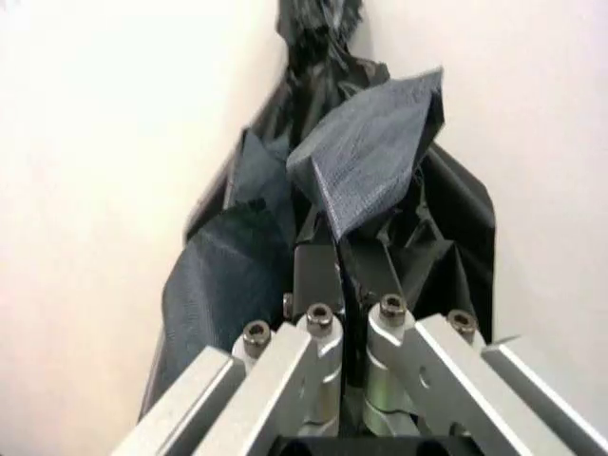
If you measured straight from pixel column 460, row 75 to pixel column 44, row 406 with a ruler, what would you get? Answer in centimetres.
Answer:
Just about 77.1 centimetres.
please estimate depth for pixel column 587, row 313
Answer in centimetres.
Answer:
Somewhere near 26.5 centimetres.
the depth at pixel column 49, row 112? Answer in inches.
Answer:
Estimated at 17.0 inches.
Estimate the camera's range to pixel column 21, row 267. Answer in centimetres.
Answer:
I'd say 51.8 centimetres.
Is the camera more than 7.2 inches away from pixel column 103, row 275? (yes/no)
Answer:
Yes
